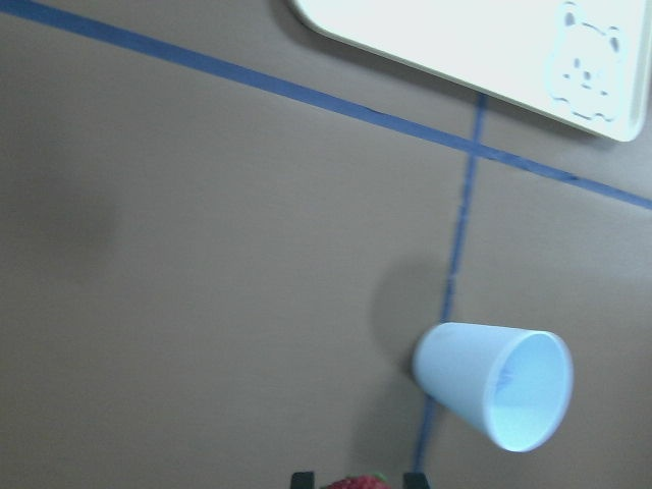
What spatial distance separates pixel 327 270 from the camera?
0.32m

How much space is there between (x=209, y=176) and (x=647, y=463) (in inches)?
22.20

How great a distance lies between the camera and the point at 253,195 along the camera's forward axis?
291 millimetres

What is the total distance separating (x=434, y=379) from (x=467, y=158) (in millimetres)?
170

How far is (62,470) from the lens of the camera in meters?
0.25

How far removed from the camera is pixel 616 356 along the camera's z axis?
1.576 feet

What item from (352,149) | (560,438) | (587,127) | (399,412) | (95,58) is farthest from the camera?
(560,438)

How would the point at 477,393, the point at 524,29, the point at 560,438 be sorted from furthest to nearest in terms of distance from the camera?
the point at 560,438, the point at 524,29, the point at 477,393

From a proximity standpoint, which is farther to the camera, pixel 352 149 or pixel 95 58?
pixel 352 149

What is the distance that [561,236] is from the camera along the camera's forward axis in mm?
428

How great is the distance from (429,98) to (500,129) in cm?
7.6

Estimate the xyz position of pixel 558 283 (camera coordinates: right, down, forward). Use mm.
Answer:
(211, 33, 430)

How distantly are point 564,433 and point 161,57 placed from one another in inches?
18.23

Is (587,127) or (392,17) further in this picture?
(587,127)

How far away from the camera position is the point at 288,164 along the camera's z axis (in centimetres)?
30.0

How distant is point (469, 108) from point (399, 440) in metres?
0.26

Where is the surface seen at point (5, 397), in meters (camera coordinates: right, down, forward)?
(-0.161, 0.075, 0.236)

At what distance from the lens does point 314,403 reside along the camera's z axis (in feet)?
1.05

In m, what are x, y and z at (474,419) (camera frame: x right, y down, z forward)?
(0.092, 0.107, 0.295)

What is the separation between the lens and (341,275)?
0.32 m

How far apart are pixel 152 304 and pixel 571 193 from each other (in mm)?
369

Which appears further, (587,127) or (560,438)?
(560,438)

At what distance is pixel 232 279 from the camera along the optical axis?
28.8 cm
